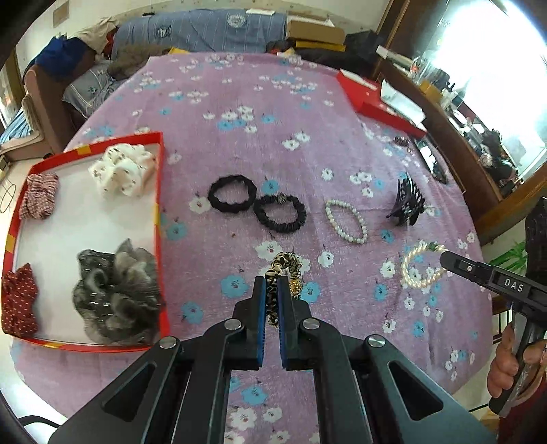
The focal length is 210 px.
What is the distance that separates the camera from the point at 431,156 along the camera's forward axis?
41.6cm

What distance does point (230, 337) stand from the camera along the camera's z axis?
73mm

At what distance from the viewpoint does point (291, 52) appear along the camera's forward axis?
878 millimetres

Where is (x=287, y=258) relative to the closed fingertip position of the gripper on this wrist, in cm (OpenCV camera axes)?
(1.0, -1.4, 1.1)

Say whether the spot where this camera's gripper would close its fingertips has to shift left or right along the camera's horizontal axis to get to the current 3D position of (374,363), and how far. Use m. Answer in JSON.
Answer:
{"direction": "right", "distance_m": 0.034}

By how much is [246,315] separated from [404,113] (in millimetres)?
611

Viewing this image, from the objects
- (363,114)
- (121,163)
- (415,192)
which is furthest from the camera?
(363,114)

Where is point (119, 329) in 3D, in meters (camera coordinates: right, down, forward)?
(-0.115, 0.076, 0.113)

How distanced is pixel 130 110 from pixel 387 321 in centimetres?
54.5

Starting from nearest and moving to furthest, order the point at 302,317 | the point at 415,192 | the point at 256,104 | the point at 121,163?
1. the point at 302,317
2. the point at 121,163
3. the point at 415,192
4. the point at 256,104

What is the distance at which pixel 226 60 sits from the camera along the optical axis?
455mm

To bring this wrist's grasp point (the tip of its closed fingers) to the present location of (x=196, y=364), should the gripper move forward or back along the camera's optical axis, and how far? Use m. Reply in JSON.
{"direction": "back", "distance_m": 0.074}

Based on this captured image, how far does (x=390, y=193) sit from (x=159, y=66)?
2.176 ft

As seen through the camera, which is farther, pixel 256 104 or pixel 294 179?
pixel 256 104

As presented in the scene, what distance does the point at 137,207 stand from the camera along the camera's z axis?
0.209 meters

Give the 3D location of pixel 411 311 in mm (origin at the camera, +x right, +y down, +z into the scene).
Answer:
(187, 112, 221)

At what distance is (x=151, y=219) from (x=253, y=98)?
309mm

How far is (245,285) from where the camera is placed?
0.202 meters

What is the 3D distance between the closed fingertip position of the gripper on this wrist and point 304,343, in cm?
6.0

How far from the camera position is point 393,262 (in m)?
0.249

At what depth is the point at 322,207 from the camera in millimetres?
267

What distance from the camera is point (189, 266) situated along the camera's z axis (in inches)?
7.84

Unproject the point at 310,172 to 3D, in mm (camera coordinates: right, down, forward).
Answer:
(54, -80, 291)

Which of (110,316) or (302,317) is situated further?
(110,316)

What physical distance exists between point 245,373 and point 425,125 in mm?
944

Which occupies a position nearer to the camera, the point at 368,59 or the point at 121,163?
the point at 121,163

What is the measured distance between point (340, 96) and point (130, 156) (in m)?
0.505
